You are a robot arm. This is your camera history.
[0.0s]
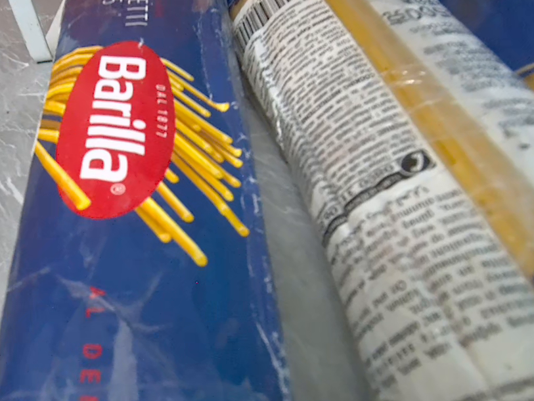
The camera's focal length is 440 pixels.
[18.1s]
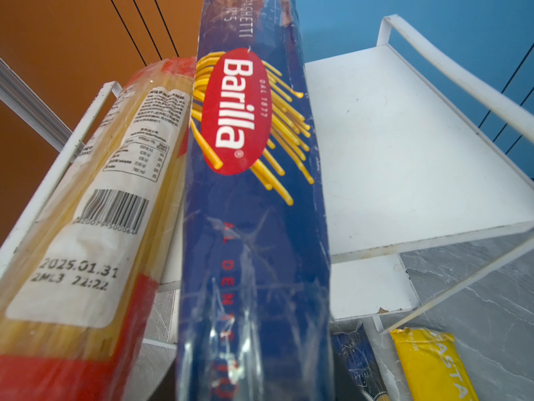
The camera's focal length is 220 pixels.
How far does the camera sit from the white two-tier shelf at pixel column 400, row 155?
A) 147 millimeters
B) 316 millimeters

A)

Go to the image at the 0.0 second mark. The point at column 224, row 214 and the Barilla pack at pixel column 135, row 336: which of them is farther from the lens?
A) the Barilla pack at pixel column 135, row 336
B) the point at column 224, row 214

B)

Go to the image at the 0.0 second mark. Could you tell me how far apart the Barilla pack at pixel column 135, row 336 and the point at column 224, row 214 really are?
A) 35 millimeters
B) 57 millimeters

A)

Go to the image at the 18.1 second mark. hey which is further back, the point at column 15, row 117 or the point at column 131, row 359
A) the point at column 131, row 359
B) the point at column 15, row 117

B)

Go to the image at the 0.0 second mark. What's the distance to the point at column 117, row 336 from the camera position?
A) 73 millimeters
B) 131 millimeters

A)

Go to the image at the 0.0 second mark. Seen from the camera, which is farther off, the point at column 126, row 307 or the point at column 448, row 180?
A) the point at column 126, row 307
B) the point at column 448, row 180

B)

